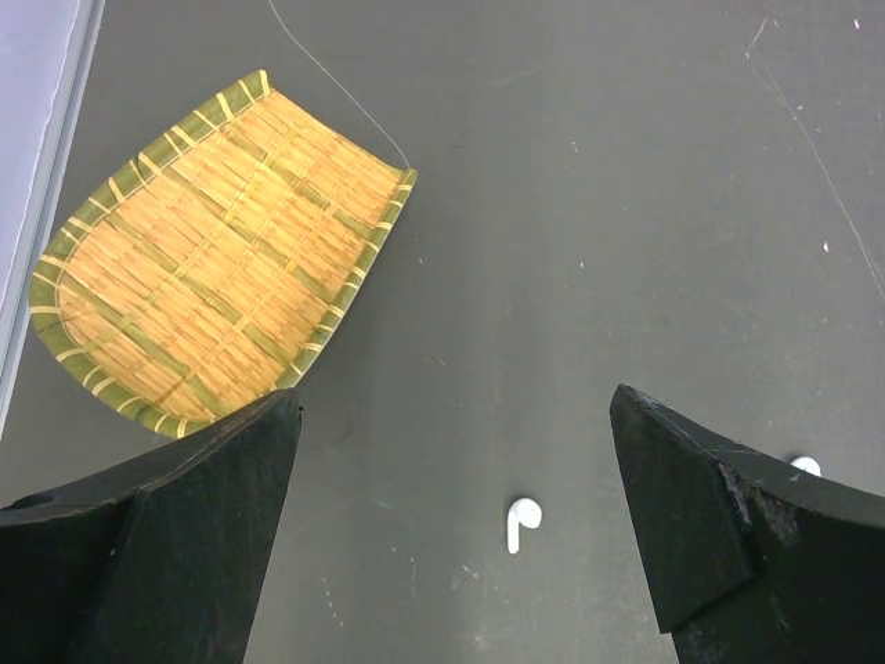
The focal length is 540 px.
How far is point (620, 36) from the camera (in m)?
0.40
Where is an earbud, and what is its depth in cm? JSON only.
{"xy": [523, 512], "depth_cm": 31.2}
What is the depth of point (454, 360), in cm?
33.7
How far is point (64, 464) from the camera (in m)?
0.32
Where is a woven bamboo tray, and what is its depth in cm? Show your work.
Pixel: (195, 287)
Edge pixels: (112, 406), (307, 113)
Size in pixels = √((307 - 112)² + (406 - 113)²) = 352 px
Physical size ≈ 20.8 cm
Distance = focal length × physical size / size in pixels = 540 × 20.8 / 352 = 31.9 cm
